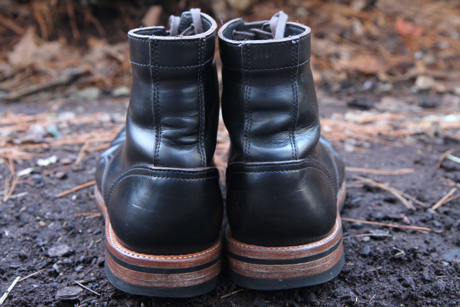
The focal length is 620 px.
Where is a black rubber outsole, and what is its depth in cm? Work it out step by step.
Pixel: (287, 281)
Endpoints: (232, 281), (339, 272)
Span in pixels = √((339 − 232)² + (281 − 272)²) = 107 px
Actual span ≈ 7.3 cm
Distance from the camera = focal length × actual span ÷ span in pixels = 620 × 7.3 ÷ 107 = 42.3 cm
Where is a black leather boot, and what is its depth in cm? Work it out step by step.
Pixel: (167, 165)
Endpoints: (155, 294), (176, 18)
Span in pixels = √((176 − 155)² + (294 − 18)²) = 277 px
Actual span ≈ 18.1 cm
Distance from the camera = focal length × actual span ÷ span in pixels = 620 × 18.1 ÷ 277 = 40.5 cm
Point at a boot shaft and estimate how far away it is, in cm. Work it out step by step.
Pixel: (173, 96)
Endpoints: (170, 166), (177, 17)
Span in pixels = √((177 − 170)² + (166 − 17)²) = 149 px
Actual span ≈ 9.6 cm
Distance from the camera = focal length × actual span ÷ span in pixels = 620 × 9.6 ÷ 149 = 39.9 cm
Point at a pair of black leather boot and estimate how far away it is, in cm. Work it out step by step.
Pixel: (187, 177)
Endpoints: (210, 289), (228, 22)
Span in pixels = √((228 − 210)² + (289 − 22)²) = 268 px
Actual span ≈ 17.6 cm
Distance from the camera = focal length × actual span ÷ span in pixels = 620 × 17.6 ÷ 268 = 40.7 cm
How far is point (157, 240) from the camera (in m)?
0.408
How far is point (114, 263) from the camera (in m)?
0.423
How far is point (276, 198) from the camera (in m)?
0.407
